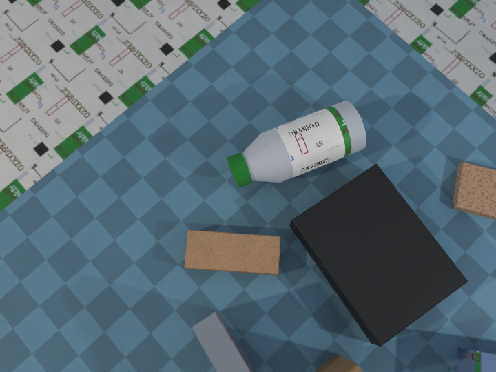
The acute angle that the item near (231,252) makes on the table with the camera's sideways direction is 4°.
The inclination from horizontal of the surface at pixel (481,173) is 0°.
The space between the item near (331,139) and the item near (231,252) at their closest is 4.1 cm.
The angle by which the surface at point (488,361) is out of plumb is 90°.
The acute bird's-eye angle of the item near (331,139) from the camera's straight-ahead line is 68°.
